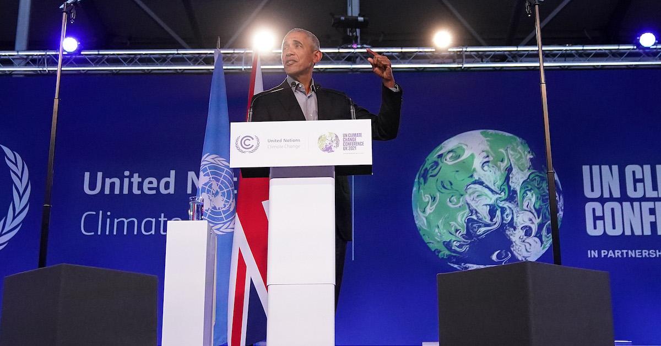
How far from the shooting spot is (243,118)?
17.3 ft

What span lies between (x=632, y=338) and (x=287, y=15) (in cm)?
440

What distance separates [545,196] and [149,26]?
14.6ft

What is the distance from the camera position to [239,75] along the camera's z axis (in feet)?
17.6

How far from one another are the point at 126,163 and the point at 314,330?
3.57 metres

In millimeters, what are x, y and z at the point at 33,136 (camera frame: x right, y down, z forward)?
(-2470, -300, 5281)

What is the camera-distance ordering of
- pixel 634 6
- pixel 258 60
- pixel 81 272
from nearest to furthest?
pixel 81 272
pixel 258 60
pixel 634 6

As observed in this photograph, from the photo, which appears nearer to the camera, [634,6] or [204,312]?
[204,312]

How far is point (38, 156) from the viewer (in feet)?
17.2

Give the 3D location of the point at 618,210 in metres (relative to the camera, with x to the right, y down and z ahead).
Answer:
(2.27, 0.30, 5.01)

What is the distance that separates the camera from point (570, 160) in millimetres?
5145

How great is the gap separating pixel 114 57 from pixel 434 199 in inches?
119

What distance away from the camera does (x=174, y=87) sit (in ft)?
17.7

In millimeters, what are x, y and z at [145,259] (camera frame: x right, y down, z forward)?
(-1459, 685, 5016)

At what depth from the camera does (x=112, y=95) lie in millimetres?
5359

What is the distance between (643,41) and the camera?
513 cm

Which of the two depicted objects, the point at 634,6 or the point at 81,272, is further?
the point at 634,6

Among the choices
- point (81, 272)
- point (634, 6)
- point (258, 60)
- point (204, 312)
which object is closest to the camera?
point (81, 272)

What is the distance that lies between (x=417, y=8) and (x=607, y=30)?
6.96 ft

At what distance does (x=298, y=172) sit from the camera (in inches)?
88.2

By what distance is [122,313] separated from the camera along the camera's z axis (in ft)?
7.09

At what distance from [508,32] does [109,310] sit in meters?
5.61

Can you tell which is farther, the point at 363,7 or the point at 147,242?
the point at 363,7
